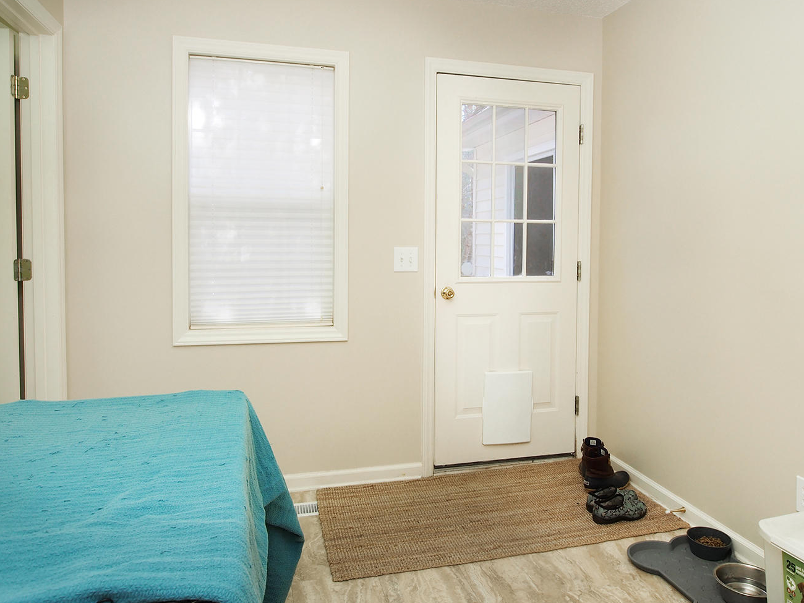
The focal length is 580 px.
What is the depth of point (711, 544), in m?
2.223
